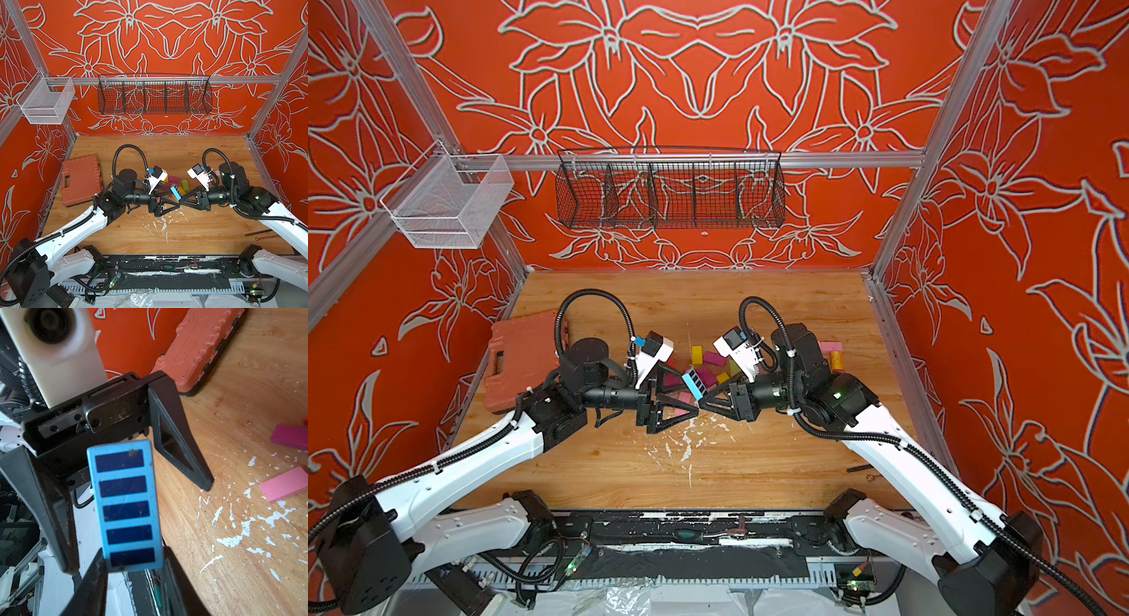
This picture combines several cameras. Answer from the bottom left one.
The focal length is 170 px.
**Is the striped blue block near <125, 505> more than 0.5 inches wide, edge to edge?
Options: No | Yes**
Yes

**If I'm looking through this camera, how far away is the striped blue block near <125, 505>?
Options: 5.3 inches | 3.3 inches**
3.3 inches

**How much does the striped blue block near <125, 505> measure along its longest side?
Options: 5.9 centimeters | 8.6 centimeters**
5.9 centimeters

